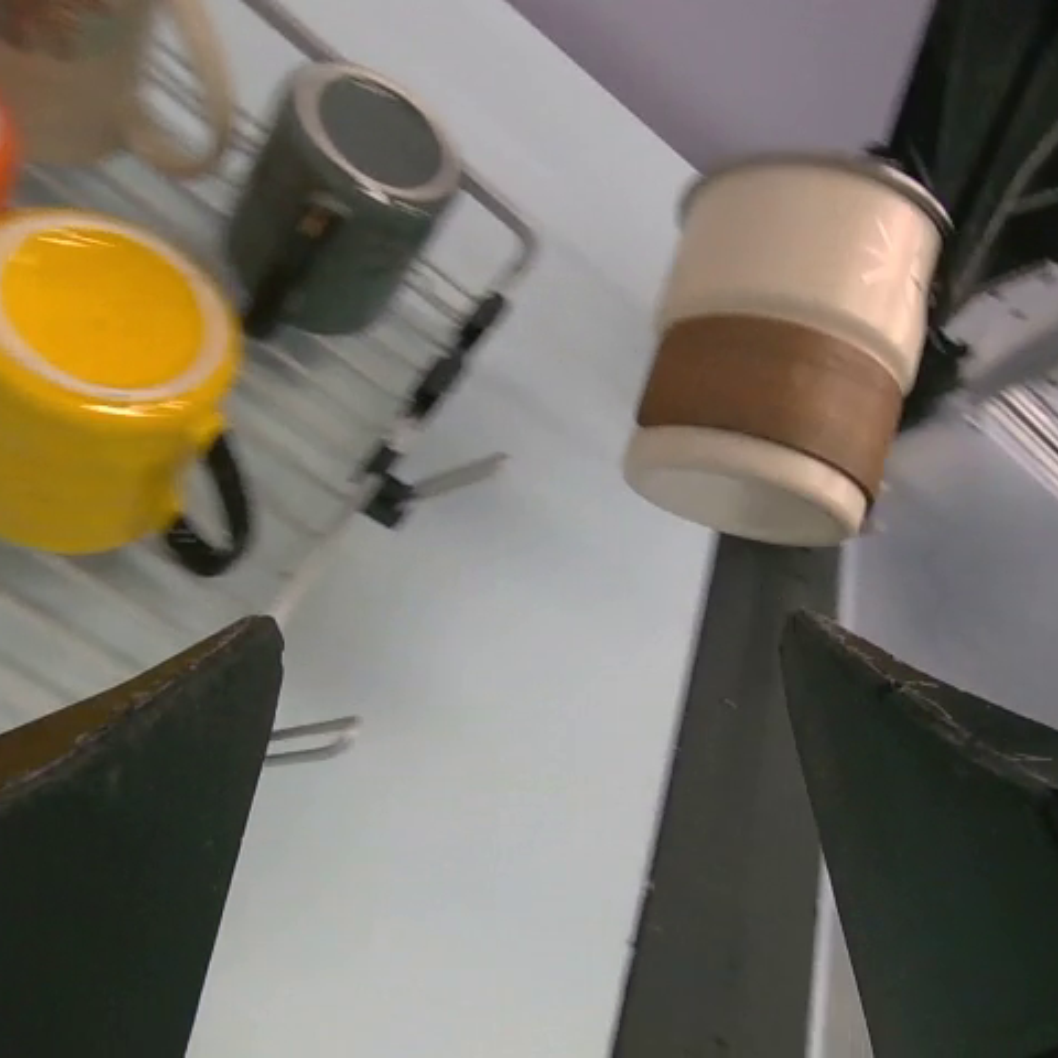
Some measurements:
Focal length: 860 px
Prompt: Which side edge of the image does the yellow cup at pixel (82, 347) manage to be nearer to than the dark grey cup at pixel (358, 175), left or right?
Response: left

Prompt: If this photo is mirrored horizontally, which side of the dark grey cup at pixel (358, 175) will the yellow cup at pixel (82, 347) be on, right or left?
Response: right

Prompt: If paint floods the photo upward from the bottom, does the tall beige mug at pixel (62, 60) stay clear of it longer than the yellow cup at pixel (82, 347)?
Response: yes

